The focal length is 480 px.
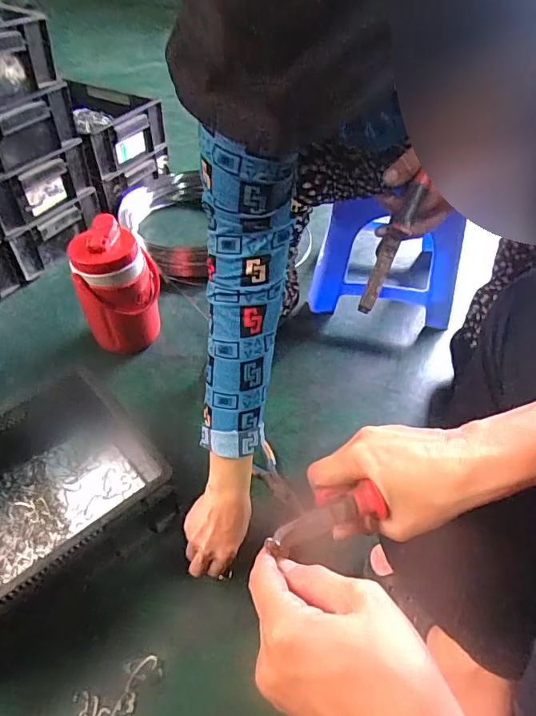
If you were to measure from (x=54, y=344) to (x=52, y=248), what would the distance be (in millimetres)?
291

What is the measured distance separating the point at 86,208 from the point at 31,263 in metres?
0.177

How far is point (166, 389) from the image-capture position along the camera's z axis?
2.708 feet

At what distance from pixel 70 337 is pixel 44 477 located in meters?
0.298

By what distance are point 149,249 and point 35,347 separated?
31.0 centimetres

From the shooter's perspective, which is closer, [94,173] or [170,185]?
[94,173]

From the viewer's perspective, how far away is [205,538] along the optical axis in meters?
0.555

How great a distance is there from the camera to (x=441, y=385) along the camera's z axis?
32.17 inches

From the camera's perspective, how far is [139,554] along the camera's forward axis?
61.2 cm

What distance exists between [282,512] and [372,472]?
1.279 feet

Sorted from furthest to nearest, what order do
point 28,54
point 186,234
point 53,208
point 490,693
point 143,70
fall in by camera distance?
point 143,70
point 186,234
point 53,208
point 28,54
point 490,693

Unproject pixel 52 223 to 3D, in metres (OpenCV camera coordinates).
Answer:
(-0.464, -0.288, 1.031)

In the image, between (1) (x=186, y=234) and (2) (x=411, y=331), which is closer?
(2) (x=411, y=331)

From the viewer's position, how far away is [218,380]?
53.9 centimetres

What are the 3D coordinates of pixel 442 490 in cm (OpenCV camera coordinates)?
(10.7, 8.1, 29.2)

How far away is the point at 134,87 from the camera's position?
234.9 centimetres

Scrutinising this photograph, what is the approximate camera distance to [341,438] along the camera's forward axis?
755 millimetres

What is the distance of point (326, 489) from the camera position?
1.091ft

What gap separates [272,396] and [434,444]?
0.517m

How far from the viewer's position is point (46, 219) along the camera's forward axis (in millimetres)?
1017

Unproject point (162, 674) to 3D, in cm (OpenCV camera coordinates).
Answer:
(-11.8, 35.1, 53.3)

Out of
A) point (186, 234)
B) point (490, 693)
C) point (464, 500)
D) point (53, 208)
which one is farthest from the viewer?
point (186, 234)

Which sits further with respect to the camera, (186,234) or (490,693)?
(186,234)
